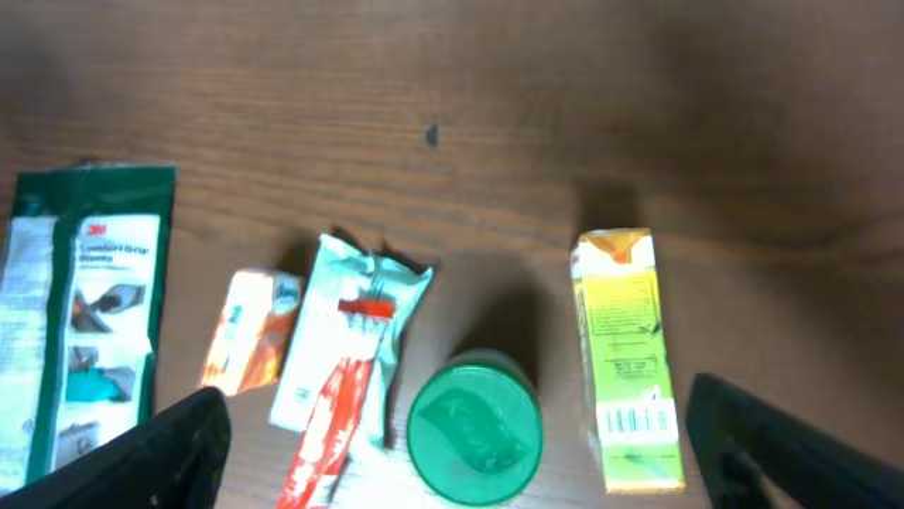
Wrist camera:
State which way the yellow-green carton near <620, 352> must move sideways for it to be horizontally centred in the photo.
Left.
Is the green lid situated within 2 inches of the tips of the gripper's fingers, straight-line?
No.
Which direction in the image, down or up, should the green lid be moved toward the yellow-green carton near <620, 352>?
Up.
